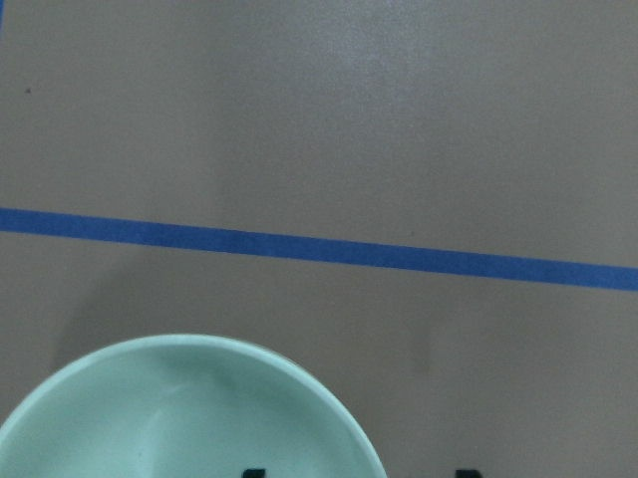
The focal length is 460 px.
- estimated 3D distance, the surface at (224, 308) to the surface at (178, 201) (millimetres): 51
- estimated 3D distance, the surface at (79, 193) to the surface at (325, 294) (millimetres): 116
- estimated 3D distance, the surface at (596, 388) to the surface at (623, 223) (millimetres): 75
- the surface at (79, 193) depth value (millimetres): 201
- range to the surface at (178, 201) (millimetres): 202
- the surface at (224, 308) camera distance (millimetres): 202
